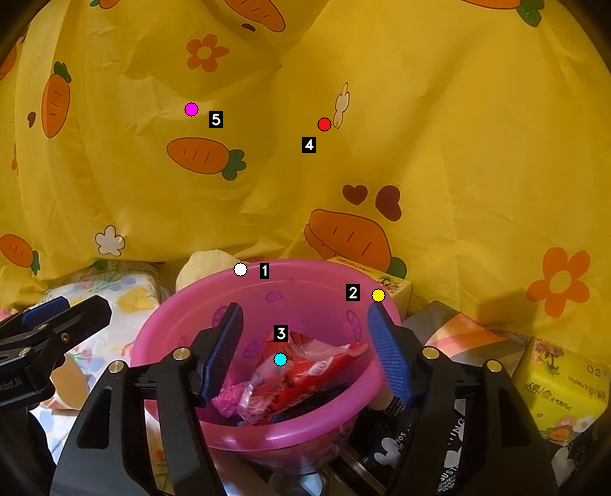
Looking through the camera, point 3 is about 0.18 m away.
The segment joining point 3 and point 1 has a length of 0.15 m.
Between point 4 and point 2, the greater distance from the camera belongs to point 4.
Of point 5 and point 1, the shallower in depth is point 1.
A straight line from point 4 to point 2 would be 0.27 m long.
